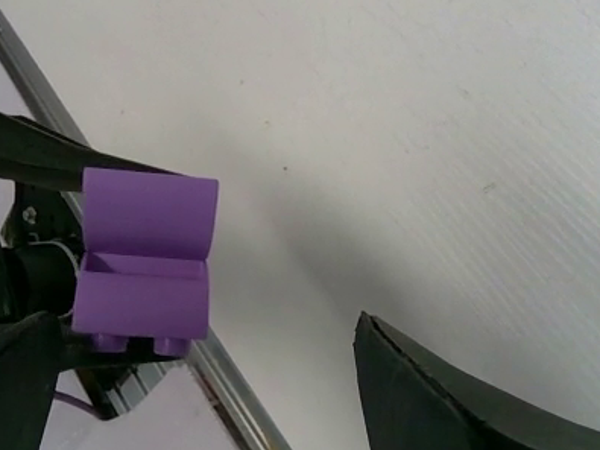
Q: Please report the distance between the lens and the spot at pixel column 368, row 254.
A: 34.9 centimetres
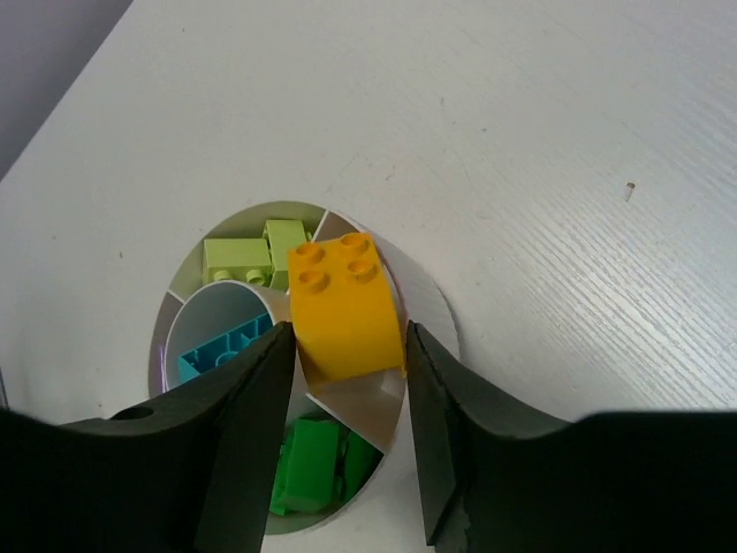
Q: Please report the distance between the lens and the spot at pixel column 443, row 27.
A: 29.9 centimetres
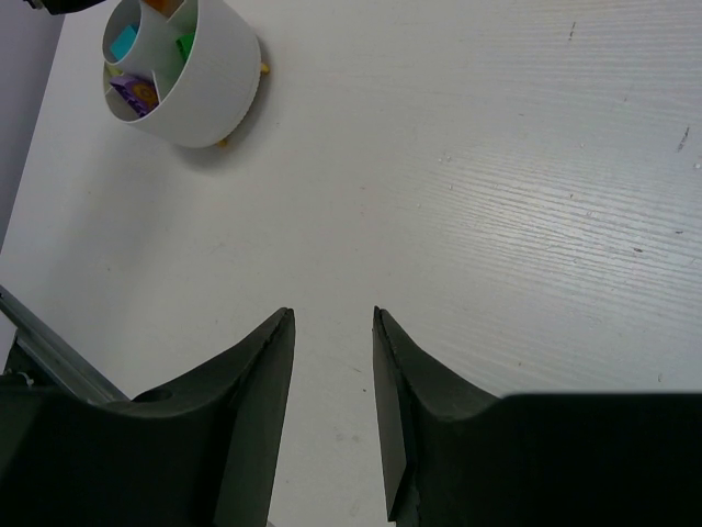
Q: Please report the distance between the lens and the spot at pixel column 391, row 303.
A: 33.6 centimetres
